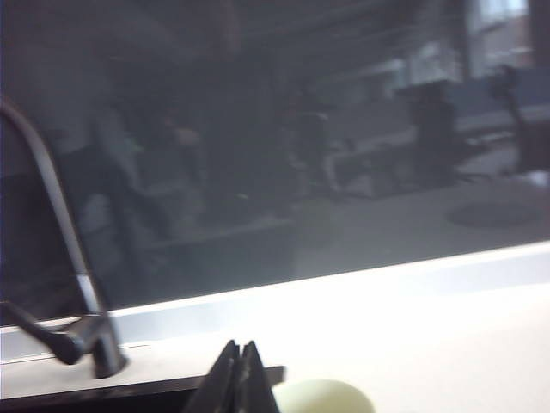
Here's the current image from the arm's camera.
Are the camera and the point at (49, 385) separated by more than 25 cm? Yes.
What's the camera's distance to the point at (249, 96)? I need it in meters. 0.535 m or so.
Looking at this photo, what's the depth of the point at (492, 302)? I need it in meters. It's about 0.519 m away.
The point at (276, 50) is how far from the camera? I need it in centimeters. It's about 52.0 cm away.
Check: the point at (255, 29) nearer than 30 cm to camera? No.
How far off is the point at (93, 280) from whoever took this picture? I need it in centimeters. Looks like 53.3 cm.
